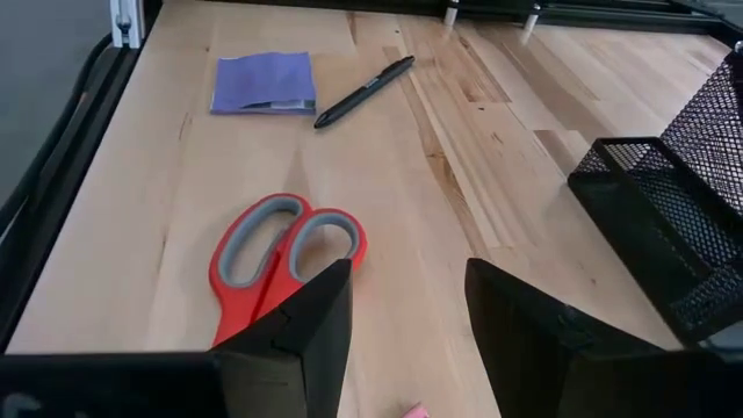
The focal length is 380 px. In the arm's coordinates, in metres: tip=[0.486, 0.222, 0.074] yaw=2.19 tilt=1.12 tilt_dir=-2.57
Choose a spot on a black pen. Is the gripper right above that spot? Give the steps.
Black pen: at (396, 69)
Where the gripper would land: (384, 373)
Error right in the image ~ 0.010 m
Error up in the image ~ 0.264 m
Image right, in the arm's axes = (cos(yaw), sin(yaw)) = (cos(2.19), sin(2.19)) = (-0.580, 0.814)
Image up, in the arm's axes = (-sin(yaw), cos(yaw)) = (-0.814, -0.580)
Move = error right * image right + error up * image up = 0.010 * (-0.580, 0.814) + 0.264 * (-0.814, -0.580) = (-0.221, -0.145) m
New position = tip + move = (0.486, 0.222) + (-0.221, -0.145) = (0.265, 0.077) m
Length of the move = sqrt((-0.221)**2 + (-0.145)**2) = 0.264 m
Lined up (within 0.02 m)? 0.264 >= 0.02, so no
